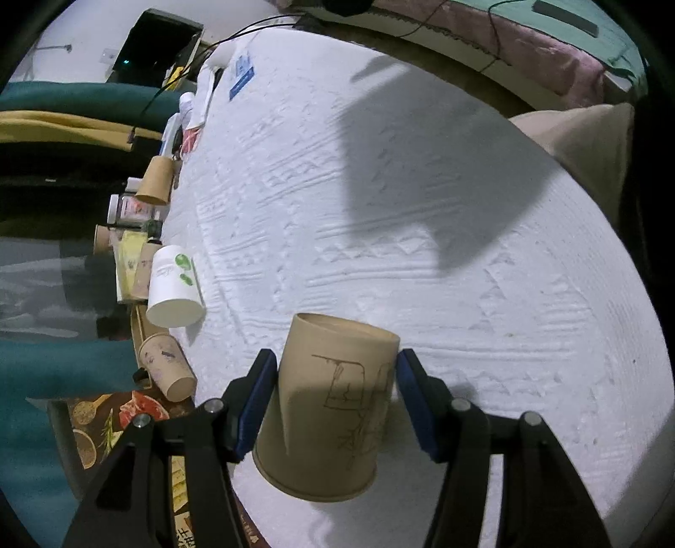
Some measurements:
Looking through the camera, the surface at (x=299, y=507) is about 7 inches away.
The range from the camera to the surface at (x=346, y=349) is 4 inches.
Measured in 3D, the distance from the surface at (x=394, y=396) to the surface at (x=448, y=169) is 5 inches.
